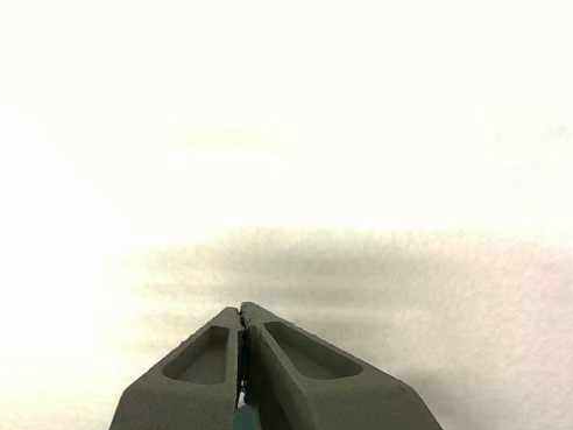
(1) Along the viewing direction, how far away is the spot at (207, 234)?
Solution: 26.8 centimeters
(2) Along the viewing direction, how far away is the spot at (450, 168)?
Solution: 27.2 centimeters
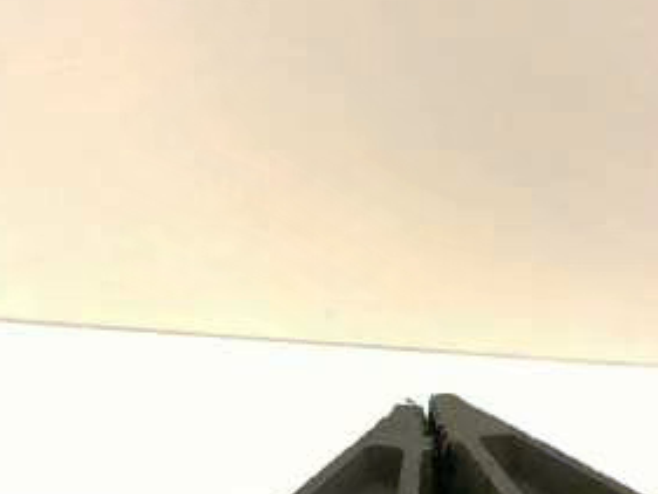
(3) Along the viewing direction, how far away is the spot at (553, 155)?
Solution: 80.6 centimeters
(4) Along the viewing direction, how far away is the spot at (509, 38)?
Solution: 74.1 centimeters
